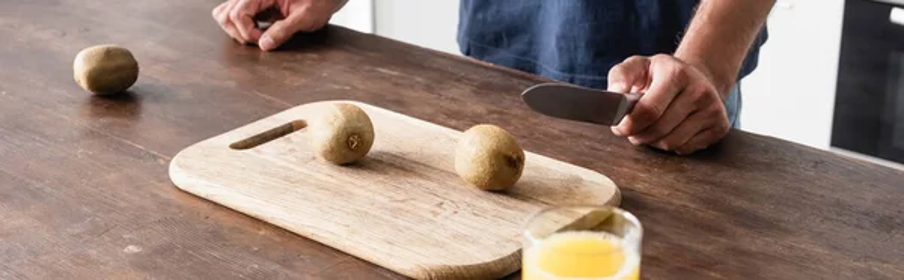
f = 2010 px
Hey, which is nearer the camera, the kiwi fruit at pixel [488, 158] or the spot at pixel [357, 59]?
The kiwi fruit at pixel [488, 158]
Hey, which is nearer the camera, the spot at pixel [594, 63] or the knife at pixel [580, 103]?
The knife at pixel [580, 103]
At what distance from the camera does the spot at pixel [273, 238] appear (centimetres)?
165.6 centimetres
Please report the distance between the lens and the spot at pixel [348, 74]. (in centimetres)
206.7 centimetres
